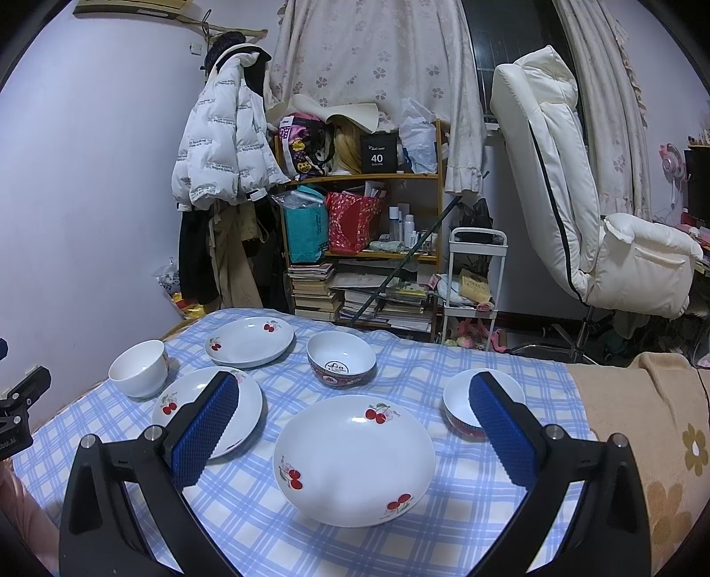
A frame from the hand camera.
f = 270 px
[INFO] pixel (x=556, y=349)–pixel (x=163, y=384) distance (m): 1.310
[INFO] estimated depth of pixel (x=333, y=79) (m): 1.047
[INFO] camera depth of pixel (x=169, y=236) (m): 1.137
[INFO] nearer the camera, pixel (x=556, y=349) or pixel (x=272, y=254): pixel (x=556, y=349)
[INFO] pixel (x=369, y=290) depth value (m): 1.183
